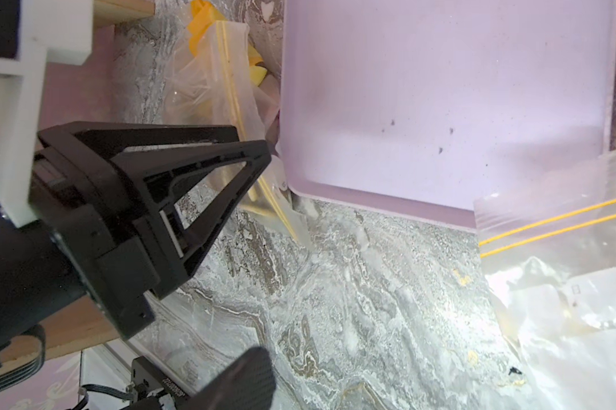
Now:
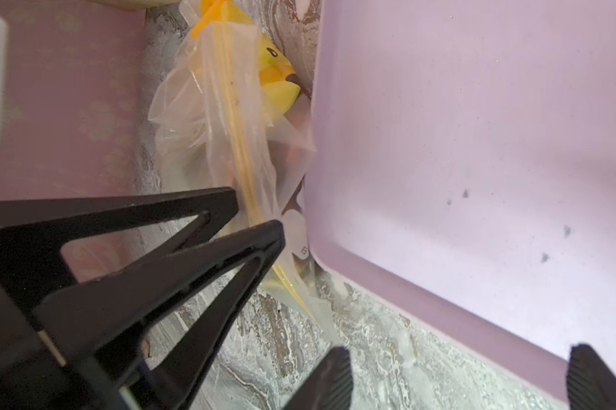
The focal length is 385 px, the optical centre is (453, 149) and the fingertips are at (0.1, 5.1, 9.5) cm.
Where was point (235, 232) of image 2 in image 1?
[233, 143]
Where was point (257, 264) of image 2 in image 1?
[248, 169]
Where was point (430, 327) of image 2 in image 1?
[376, 212]
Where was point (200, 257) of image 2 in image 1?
[209, 150]
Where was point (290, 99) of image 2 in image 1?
[260, 77]
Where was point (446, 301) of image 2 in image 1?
[385, 195]
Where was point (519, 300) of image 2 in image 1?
[428, 180]
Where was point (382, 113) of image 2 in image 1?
[334, 78]
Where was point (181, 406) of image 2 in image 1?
[199, 248]
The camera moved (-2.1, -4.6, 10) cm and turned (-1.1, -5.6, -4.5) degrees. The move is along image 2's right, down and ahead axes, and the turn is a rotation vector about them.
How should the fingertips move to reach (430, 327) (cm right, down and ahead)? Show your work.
In image 1: (376, 212)
Lens distortion: small
With the camera's turn undone = (376, 212) rotated by (1.1, 5.6, 4.5) degrees = (410, 199)
Disparity in y = 199 − 327 = -128 px
Pixels from centre = 199 − 149 = 50 px
Depth = (focal length × move down − pixels from centre × move ahead) ÷ disparity = (385 × (-4.6) − 50 × 10) ÷ (-128) = (-1771 − 500) ÷ (-128) = -2271 ÷ (-128) = 17.7 cm
Right of the camera ≈ -1.1 cm
Down from the camera ≈ 7.6 cm
From the fingertips = (right, down, depth) − fingertips = (-1.1, 7.6, 17.7) − (0.1, 5.1, 9.5) = (-1.2, 2.5, 8.2) cm
Between the fingers? no
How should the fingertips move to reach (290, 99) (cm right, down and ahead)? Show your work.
In image 1: (260, 77)
Lens distortion: small, but non-square pixels can throw off triangulation
Estimated depth ≈ 25.6 cm
Right of the camera ≈ -10.9 cm
Down from the camera ≈ -3.1 cm
From the fingertips = (right, down, depth) − fingertips = (-10.9, -3.1, 25.6) − (0.1, 5.1, 9.5) = (-11.0, -8.2, 16.1) cm
Between the fingers? no
